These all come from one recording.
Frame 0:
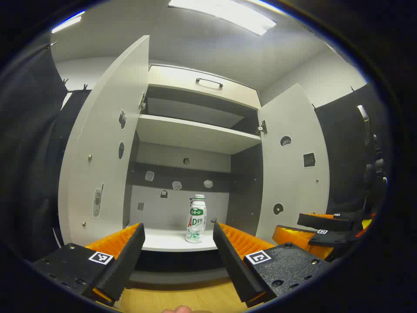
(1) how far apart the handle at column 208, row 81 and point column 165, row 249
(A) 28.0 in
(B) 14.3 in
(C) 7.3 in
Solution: A
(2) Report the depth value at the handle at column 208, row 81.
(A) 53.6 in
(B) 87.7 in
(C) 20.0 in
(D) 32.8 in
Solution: C
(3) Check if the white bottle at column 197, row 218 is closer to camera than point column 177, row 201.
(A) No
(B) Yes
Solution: B
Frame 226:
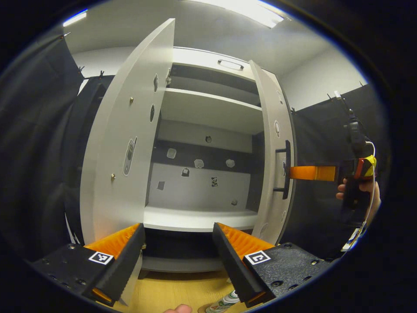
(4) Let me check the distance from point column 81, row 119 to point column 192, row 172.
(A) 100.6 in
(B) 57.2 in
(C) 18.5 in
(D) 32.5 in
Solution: D
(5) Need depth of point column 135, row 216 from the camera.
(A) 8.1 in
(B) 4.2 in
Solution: A
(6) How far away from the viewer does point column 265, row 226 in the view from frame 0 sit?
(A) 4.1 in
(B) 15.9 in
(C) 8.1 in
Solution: B
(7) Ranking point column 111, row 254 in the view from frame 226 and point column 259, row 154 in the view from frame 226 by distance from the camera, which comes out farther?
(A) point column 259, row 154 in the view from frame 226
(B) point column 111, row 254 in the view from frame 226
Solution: A
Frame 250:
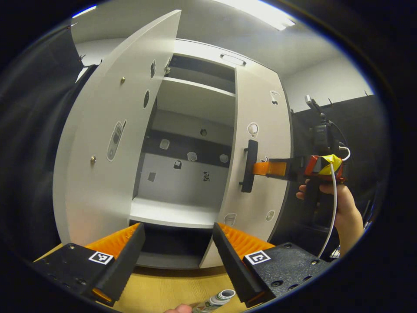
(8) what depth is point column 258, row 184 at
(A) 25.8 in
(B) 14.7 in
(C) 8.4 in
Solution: B
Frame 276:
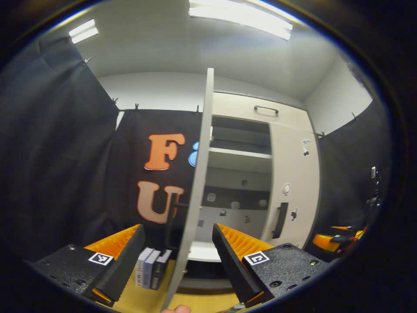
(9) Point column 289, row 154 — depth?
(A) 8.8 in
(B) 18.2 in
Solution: B
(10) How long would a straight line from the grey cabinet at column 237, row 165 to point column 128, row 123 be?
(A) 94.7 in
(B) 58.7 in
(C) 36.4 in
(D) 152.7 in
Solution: C
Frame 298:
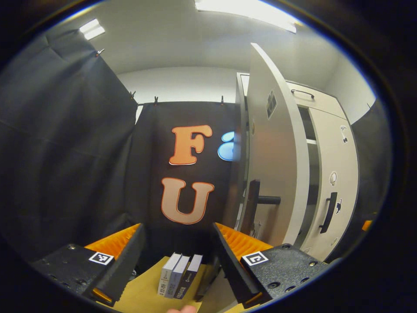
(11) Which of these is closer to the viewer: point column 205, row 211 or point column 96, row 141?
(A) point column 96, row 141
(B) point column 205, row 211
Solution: A
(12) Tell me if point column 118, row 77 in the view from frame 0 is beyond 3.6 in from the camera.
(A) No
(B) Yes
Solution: B
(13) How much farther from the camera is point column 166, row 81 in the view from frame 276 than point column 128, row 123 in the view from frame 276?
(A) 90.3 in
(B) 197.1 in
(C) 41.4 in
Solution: C
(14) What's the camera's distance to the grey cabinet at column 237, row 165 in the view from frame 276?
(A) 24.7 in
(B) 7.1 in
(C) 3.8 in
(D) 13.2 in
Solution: A
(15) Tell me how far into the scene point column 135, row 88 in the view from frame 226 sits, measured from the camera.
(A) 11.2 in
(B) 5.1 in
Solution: B
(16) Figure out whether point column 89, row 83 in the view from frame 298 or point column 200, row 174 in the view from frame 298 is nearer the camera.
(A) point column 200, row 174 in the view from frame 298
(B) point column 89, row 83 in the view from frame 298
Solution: B
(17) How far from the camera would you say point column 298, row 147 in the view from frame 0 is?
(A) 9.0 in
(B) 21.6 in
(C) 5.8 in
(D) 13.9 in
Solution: D
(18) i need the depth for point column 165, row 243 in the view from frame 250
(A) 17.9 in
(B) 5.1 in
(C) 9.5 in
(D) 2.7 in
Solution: A
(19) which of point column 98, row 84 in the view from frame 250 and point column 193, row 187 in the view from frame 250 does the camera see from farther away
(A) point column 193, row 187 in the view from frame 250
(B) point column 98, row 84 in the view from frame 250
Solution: A
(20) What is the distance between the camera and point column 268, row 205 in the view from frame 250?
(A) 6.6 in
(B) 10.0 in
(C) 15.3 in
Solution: C
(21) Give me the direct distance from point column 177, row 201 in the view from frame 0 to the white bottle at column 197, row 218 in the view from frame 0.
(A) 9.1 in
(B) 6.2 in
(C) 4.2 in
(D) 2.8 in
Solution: A
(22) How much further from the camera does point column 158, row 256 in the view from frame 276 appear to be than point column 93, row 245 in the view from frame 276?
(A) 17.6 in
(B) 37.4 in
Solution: A
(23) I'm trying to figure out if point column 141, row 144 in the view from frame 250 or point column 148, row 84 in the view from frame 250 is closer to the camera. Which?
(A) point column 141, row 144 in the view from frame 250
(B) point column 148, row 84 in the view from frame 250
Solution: B
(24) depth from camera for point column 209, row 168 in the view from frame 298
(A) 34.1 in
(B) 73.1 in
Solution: A
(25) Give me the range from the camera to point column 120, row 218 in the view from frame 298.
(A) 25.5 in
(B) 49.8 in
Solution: A
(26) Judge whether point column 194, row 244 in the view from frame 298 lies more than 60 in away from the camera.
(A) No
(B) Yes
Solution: A
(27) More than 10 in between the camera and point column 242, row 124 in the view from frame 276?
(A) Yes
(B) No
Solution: A
